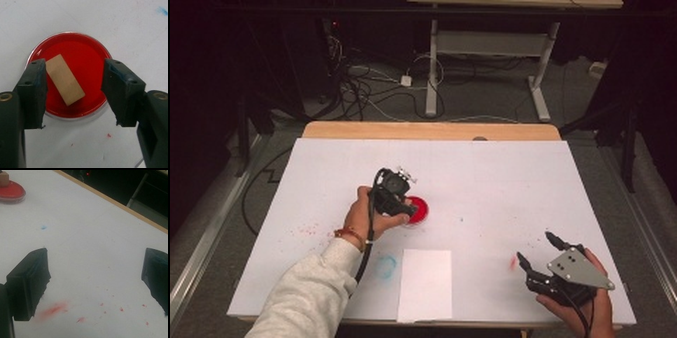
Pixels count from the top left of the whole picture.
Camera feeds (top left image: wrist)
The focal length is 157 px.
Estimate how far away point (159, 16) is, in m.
0.161
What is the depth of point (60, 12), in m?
0.162
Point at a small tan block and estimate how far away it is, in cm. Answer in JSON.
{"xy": [65, 79], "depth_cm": 11.0}
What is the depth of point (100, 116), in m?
0.142
